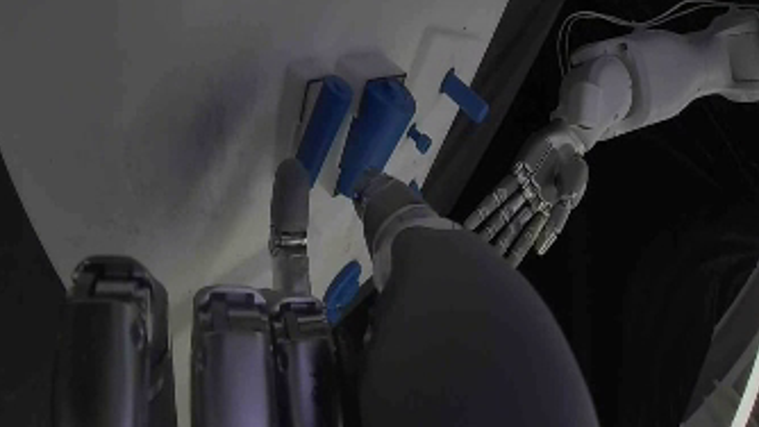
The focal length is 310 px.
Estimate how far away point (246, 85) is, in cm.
11.6
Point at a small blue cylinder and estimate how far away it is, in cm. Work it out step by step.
Position in the image: (385, 110)
Edge pixels: (351, 130), (394, 146)
Size in the image = √((394 − 351)² + (146 − 130)²) = 46 px
Real size ≈ 2.4 cm
Distance = focal length × real size / size in the image = 310 × 2.4 / 46 = 16.2 cm
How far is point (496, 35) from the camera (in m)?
0.292
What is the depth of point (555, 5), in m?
0.430
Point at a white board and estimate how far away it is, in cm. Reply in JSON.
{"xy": [146, 26], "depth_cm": 7.3}
